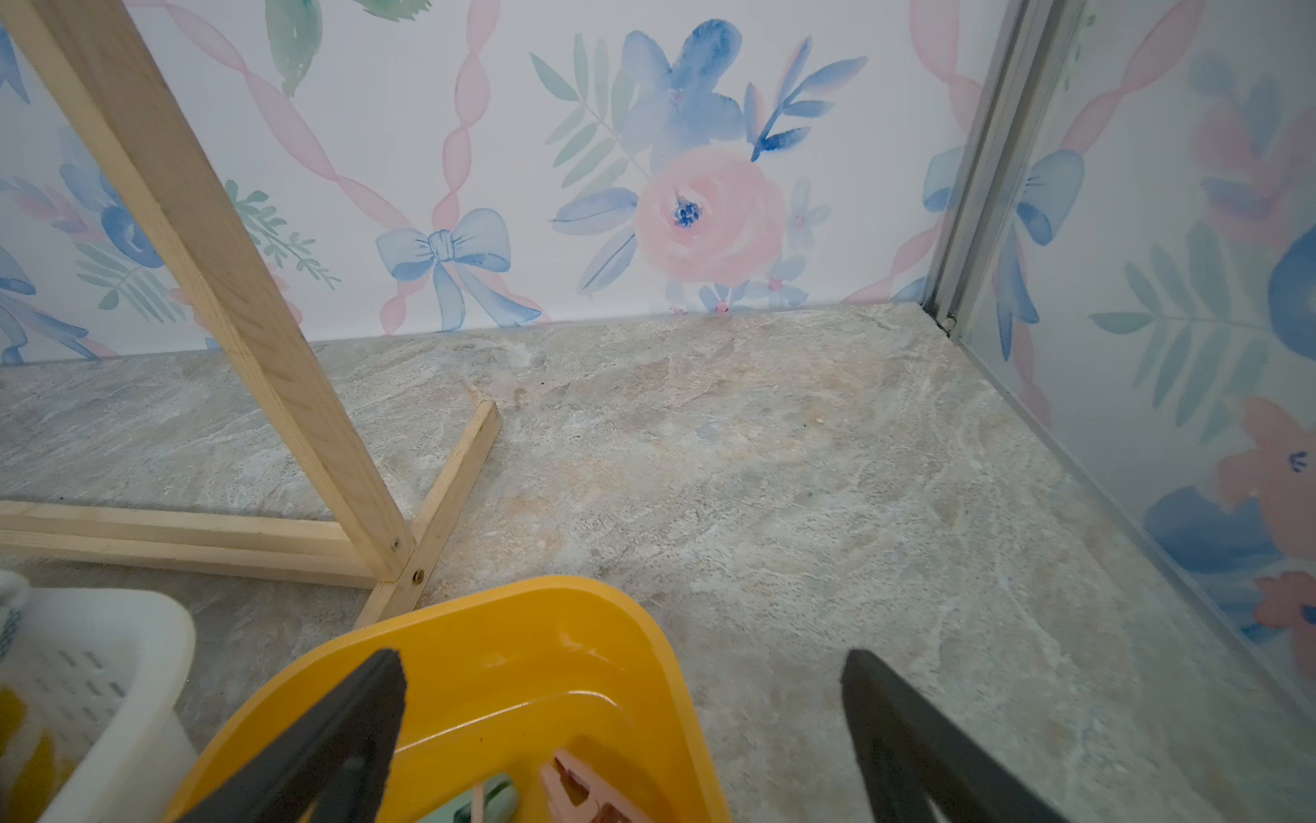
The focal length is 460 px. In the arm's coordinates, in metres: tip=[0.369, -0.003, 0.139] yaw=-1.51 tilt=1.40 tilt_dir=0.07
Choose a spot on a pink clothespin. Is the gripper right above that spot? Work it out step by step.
Pink clothespin: at (583, 791)
Going straight down, the gripper lands: below the picture
Offset right in the picture ≈ -0.030 m
Offset up in the picture ≈ 0.016 m
Picture right, in the arm's axes = (cos(yaw), sin(yaw)) = (cos(-1.51), sin(-1.51)) = (0.061, -0.998)
Picture up, in the arm's axes = (-sin(yaw), cos(yaw)) = (0.998, 0.061)
Move = offset right × picture right + offset up × picture up = -0.030 × (0.061, -0.998) + 0.016 × (0.998, 0.061) = (0.014, 0.031) m
New position = tip + move = (0.369, -0.003) + (0.014, 0.031) = (0.383, 0.028) m
Length of the move = √(0.014² + 0.031²) = 0.034 m
Lined up (within 0.02 m)? 0.034 ≥ 0.02, so no
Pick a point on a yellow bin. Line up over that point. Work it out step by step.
Yellow bin: at (499, 642)
Going straight down, the gripper lands: below the picture
Offset right in the picture ≈ -0.065 m
Offset up in the picture ≈ 0.056 m
Picture right, in the arm's axes = (cos(yaw), sin(yaw)) = (cos(-1.51), sin(-1.51)) = (0.061, -0.998)
Picture up, in the arm's axes = (-sin(yaw), cos(yaw)) = (0.998, 0.061)
Move = offset right × picture right + offset up × picture up = -0.065 × (0.061, -0.998) + 0.056 × (0.998, 0.061) = (0.052, 0.068) m
New position = tip + move = (0.369, -0.003) + (0.052, 0.068) = (0.421, 0.065) m
Length of the move = √(0.052² + 0.068²) = 0.086 m
Lined up before moving (within 0.02 m)? 0.086 ≥ 0.02, so no
